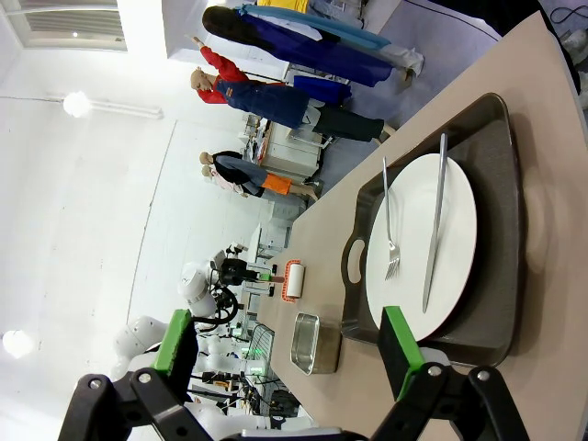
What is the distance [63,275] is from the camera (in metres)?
4.01

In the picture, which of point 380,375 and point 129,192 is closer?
point 380,375

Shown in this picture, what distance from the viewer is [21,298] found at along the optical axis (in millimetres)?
3735

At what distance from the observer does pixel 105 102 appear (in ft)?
13.69

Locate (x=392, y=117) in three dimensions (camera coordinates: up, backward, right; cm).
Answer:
(76.3, -219.0, 68.2)

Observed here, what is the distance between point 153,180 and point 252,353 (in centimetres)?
307.4

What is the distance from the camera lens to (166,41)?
107.94 inches

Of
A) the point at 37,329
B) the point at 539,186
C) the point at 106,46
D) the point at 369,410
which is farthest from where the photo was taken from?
the point at 37,329

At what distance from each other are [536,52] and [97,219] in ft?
16.64

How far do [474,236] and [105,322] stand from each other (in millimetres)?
5037

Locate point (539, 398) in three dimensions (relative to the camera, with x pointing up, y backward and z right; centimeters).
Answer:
(-14.7, -20.1, 20.9)

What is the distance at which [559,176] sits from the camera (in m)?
0.24

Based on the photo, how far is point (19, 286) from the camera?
374.2 centimetres

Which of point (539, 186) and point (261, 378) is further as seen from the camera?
point (261, 378)

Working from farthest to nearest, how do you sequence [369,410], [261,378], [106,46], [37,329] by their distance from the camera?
[37,329] → [106,46] → [261,378] → [369,410]

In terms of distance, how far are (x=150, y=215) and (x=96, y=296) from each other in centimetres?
144.4

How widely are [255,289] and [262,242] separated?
2326 mm

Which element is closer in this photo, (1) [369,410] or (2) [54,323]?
(1) [369,410]

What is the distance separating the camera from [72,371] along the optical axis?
3.88 m

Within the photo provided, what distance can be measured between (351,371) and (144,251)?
176.16 inches

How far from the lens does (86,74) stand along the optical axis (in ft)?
11.37

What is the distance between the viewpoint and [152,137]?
4568mm

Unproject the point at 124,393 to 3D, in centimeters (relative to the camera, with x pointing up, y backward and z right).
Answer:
(-5.3, -8.7, -5.5)
